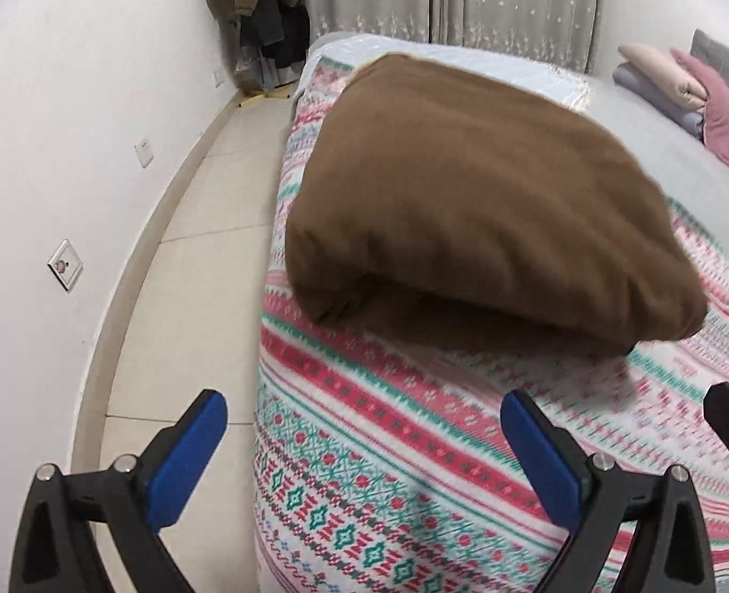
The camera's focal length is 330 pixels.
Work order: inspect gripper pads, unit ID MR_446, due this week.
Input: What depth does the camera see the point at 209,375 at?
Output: 26.6 in
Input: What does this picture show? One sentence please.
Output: A bedroom seen from a gripper's camera, with folded brown fabric lying on a bed with a patterned cover.
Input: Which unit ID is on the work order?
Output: MR_446
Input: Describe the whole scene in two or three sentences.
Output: A bundle of folded brown fabric sits on a bed covered with a patterned red, green and white cloth. To the left is a strip of pale tiled floor and a white wall with several wall plates. Grey curtains hang at the back, and more folded fabrics are stacked on the bed at the right.
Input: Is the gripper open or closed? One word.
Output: Open
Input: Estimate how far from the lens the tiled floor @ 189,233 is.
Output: 37.9 in
